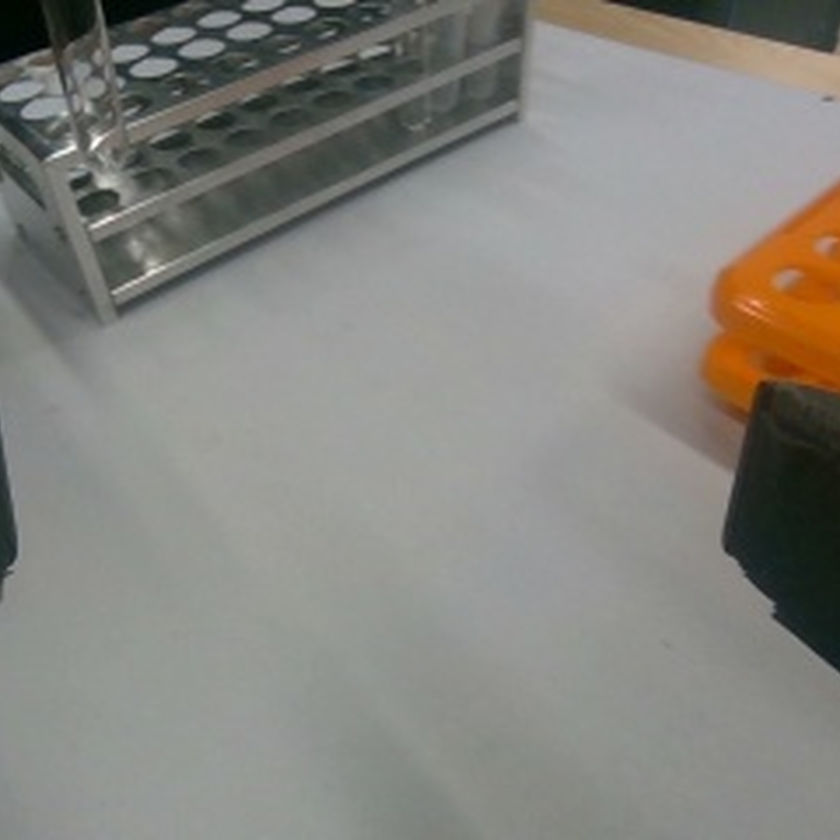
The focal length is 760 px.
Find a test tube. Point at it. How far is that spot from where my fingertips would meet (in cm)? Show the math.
Where the fingertips would meet: at (374, 463), depth ≈ 11.2 cm
Test tube: at (82, 71), depth ≈ 27.8 cm
Forward = object depth - fingertip depth = 27.8 - 11.2 = 16.6 cm
Right of the fingertips ≈ -9.4 cm
Down from the fingertips ≈ -13.4 cm
Total distance = sqrt(forward^2 + right^2 + down^2) = sqrt(16.6^2 + (-9.4)^2 + (-13.4)^2) = 23.3 cm
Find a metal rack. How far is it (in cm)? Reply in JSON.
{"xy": [274, 99], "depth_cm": 32.0}
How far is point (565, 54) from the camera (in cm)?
44.5
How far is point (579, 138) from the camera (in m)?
0.374
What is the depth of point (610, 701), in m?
0.182
